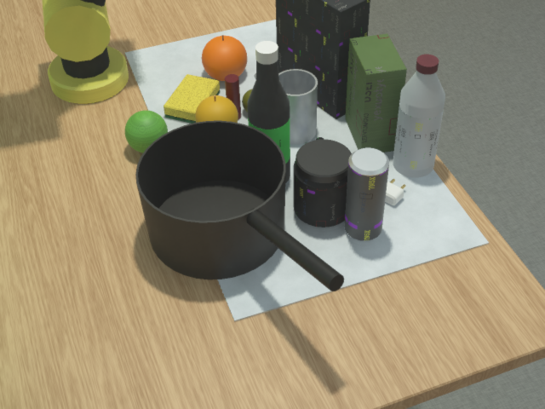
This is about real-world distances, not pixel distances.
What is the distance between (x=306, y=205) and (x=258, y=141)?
11.4cm

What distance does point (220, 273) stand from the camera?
106.3 cm

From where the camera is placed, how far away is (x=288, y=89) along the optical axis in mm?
1266

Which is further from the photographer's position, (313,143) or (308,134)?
(308,134)

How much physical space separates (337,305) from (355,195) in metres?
0.147

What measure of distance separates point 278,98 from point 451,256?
32.2 centimetres

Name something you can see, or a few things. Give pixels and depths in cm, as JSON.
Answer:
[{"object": "sponge", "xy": [190, 97], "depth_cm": 131.5}, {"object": "bottle", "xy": [270, 100], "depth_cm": 108.7}]

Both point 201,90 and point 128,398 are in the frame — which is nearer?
point 128,398

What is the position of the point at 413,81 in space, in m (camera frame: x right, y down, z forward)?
(0.197, -0.172, 1.109)

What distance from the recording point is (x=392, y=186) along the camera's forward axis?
116.5 cm

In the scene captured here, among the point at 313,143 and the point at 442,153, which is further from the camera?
the point at 442,153

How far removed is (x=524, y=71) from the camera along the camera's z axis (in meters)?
2.848

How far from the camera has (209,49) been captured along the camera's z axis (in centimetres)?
134.2

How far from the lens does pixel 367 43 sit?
3.888ft

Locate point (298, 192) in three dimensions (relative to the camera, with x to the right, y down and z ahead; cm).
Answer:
(3.6, -1.7, 110.6)

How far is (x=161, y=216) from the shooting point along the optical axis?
3.308ft

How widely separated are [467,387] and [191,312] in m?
1.121

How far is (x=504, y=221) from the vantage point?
2333 mm
